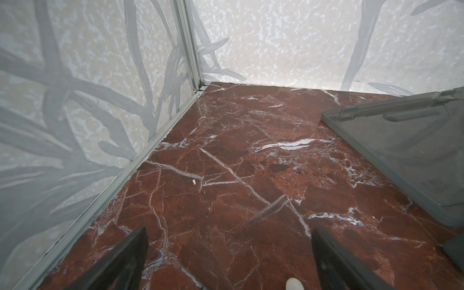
Prompt: Estimate how far from the lens the dark grey plastic organizer case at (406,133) is. Answer in centimetres.
Response: 25.6 cm.

Prompt: Where is the dark grey plastic organizer case left-right relative to the gripper fingers, and how far? Answer in centimetres.
Response: 27.9 cm right.

